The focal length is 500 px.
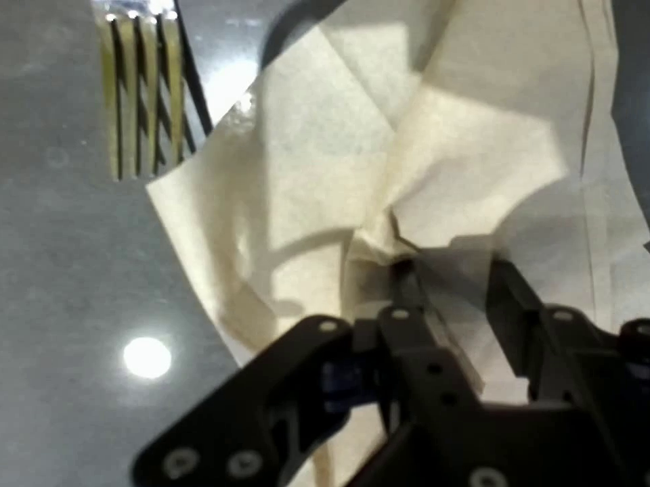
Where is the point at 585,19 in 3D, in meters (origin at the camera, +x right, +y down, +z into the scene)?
(0.075, -0.065, 0.137)

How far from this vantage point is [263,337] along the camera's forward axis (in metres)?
0.183

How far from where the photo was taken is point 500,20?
0.458 feet

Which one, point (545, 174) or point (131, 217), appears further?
point (131, 217)

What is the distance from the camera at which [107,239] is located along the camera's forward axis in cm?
18.1

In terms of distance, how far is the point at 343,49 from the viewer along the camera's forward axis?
0.493ft

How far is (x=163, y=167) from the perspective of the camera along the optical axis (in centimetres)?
16.9

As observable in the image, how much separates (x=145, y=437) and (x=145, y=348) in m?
0.043

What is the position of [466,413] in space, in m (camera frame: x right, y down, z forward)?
(0.024, 0.029, 0.082)

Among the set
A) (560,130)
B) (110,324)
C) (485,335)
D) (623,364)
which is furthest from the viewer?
(110,324)

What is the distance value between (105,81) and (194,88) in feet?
0.087

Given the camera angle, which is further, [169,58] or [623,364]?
[169,58]

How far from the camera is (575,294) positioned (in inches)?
6.64

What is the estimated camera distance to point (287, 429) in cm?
10.0

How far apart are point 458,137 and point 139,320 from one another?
132mm

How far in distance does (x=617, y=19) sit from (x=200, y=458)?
160 millimetres

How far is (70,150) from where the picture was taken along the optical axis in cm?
17.1

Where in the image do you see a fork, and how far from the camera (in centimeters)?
(141, 95), 16.2 centimeters
